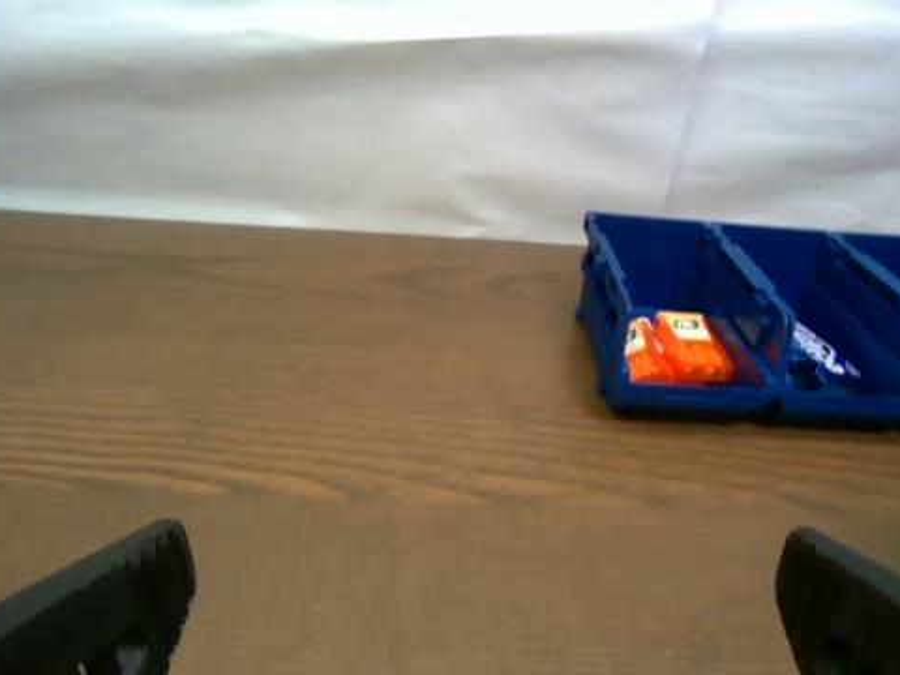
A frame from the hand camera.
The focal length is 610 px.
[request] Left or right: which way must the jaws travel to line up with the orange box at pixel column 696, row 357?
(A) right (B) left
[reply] (A) right
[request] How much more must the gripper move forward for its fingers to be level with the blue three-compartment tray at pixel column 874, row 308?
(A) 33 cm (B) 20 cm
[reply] (A) 33 cm
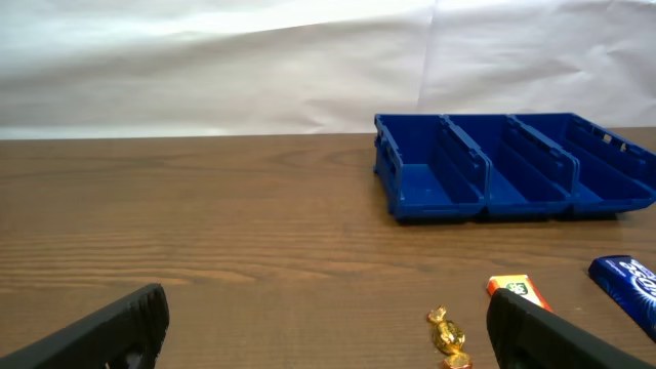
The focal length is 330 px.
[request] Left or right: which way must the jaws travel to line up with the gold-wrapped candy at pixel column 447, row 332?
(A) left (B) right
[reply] (B) right
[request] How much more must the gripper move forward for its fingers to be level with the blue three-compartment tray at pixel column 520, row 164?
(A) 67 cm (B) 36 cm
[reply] (B) 36 cm
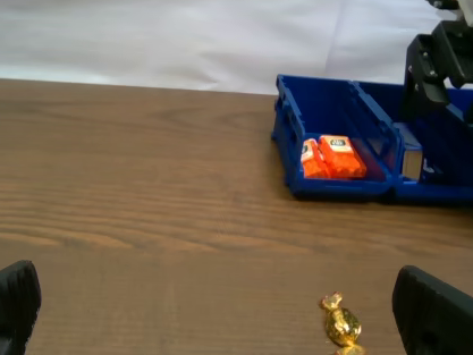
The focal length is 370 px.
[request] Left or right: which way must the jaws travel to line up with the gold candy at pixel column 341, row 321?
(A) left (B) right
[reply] (B) right
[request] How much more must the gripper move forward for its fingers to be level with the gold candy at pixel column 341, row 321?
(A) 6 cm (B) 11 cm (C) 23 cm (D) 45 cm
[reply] (B) 11 cm
